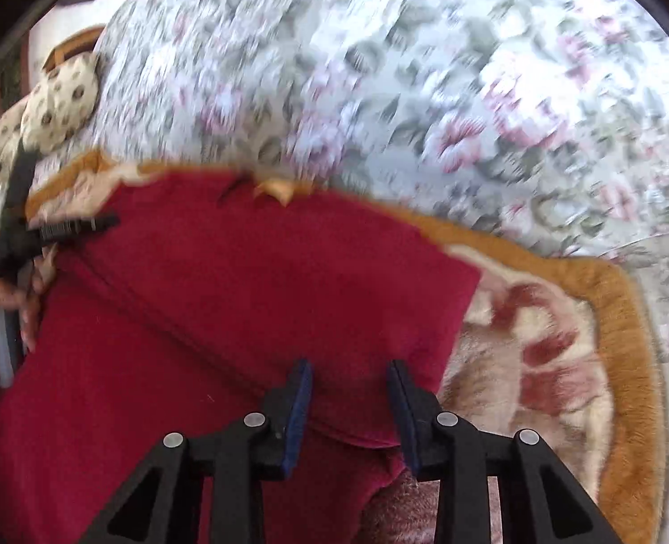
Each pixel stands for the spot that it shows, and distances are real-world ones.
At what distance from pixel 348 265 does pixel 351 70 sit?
0.776 feet

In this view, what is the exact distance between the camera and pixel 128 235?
205mm

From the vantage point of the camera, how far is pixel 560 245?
224 millimetres

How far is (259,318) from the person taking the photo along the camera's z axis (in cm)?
14.2

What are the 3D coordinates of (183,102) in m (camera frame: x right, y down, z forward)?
(-0.240, -0.275, 0.332)

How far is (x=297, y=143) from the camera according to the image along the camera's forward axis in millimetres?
301

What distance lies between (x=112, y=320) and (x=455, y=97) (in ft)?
1.169

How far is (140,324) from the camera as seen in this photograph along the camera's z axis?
0.479 ft

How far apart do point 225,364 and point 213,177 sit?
0.249 m

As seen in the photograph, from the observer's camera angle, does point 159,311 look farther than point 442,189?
No

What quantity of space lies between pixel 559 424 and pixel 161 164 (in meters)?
0.574

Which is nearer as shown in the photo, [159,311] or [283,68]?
[159,311]

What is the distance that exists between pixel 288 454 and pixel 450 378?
0.352 ft

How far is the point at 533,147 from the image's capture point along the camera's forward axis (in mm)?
204

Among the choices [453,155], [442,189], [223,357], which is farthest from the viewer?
[442,189]

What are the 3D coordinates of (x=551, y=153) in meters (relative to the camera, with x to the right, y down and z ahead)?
(0.216, -0.127, 0.197)

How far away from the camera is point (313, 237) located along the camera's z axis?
0.659ft

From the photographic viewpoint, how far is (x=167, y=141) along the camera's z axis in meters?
0.371

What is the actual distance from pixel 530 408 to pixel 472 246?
0.161 metres

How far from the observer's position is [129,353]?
0.131 m

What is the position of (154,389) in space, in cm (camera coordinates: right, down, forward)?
(-9.9, 6.1, 11.7)

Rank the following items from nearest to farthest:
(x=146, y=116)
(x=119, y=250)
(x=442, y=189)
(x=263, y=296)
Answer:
(x=263, y=296) → (x=119, y=250) → (x=442, y=189) → (x=146, y=116)
